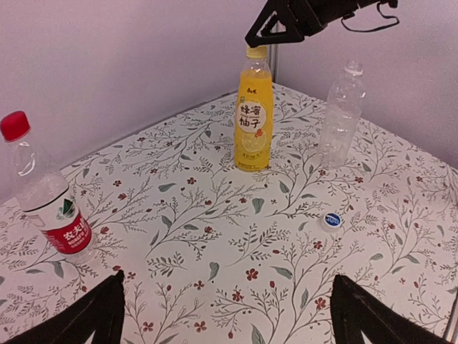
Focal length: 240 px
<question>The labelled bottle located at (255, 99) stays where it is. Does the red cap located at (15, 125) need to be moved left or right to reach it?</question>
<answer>Right</answer>
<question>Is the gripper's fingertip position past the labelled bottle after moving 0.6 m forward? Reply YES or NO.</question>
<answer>YES</answer>
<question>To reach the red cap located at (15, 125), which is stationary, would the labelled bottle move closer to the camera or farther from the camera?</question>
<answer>Closer</answer>
